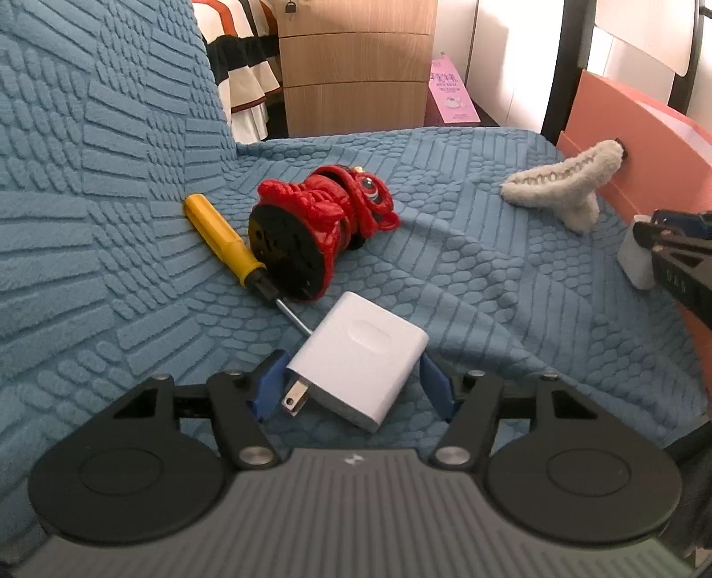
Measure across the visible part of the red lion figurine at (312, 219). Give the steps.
True size ≈ 9.6 cm
Edge pixels: (264, 264), (365, 172)
Size in pixels = √((365 - 264)² + (264 - 172)²) = 137 px
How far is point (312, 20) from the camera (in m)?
0.69
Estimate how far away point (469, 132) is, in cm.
37.0
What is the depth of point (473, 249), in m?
0.25
